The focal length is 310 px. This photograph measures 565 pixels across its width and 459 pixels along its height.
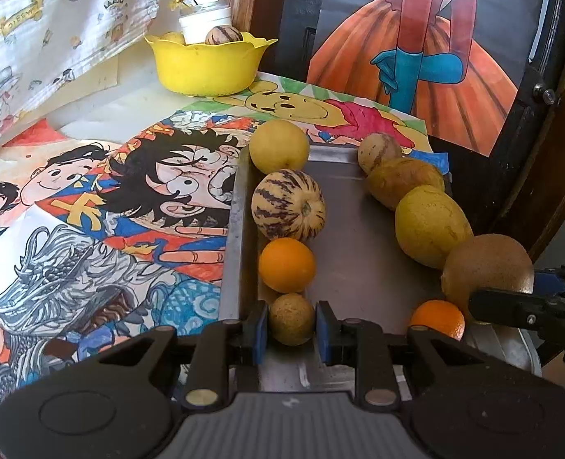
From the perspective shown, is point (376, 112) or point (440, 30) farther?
point (440, 30)

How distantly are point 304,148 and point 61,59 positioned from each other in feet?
1.097

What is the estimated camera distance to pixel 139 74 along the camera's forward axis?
17.90 inches

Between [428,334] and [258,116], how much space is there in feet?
1.222

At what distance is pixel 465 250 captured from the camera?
15.6 cm

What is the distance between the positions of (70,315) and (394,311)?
20.0 centimetres

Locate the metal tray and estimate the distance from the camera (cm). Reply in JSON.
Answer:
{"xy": [355, 262], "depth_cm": 21.2}

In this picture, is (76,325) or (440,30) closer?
(76,325)

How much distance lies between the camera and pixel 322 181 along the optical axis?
291 mm

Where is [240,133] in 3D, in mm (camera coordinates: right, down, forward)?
(-51, -116, 355)

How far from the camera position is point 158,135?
0.327 metres

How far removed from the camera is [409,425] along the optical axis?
4.7cm

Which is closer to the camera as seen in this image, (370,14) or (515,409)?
(515,409)

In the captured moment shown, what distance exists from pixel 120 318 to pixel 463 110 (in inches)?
35.41

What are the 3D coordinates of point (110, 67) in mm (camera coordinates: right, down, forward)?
(-275, -259, 379)

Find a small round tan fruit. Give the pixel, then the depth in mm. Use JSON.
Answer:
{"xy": [291, 318], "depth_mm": 137}

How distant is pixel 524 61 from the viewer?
54.5cm

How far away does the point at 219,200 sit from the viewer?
9.86 inches

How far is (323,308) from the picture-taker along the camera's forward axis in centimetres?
12.9
